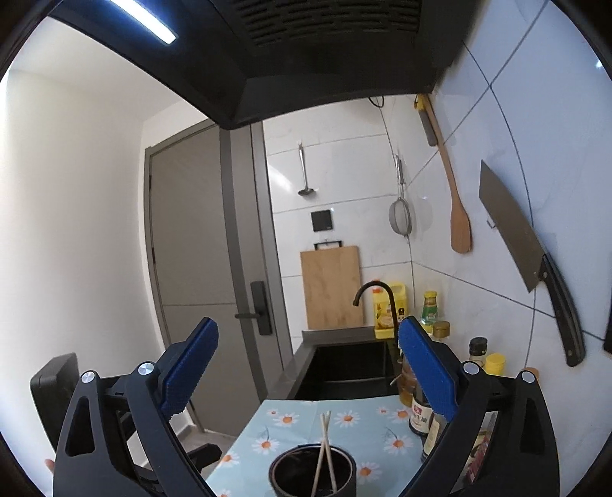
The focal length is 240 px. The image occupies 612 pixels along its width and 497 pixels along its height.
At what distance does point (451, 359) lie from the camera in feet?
0.238

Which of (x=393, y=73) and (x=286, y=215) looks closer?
(x=393, y=73)

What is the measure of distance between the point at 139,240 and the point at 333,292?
1295 millimetres

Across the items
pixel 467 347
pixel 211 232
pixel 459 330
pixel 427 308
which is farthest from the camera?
pixel 211 232

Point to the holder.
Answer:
(312, 474)

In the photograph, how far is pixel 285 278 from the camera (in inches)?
42.84

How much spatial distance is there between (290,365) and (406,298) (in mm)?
538

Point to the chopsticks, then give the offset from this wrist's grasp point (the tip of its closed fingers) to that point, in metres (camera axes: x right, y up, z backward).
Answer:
(325, 437), offset (0.025, -0.206, -0.113)

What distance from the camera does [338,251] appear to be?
1008 mm

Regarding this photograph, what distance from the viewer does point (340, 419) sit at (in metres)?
0.469

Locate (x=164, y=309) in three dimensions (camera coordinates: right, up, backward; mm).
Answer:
(-905, -352, -1289)

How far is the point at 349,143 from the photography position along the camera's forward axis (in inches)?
38.98

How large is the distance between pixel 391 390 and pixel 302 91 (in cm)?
99.1

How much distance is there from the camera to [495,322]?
0.949 feet

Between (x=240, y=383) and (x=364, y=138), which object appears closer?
(x=364, y=138)

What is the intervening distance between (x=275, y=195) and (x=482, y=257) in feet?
3.010

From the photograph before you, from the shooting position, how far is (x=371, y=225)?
989mm

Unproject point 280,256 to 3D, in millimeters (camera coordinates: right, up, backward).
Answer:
(-117, -12, -1088)

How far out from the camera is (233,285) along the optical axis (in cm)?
116.3
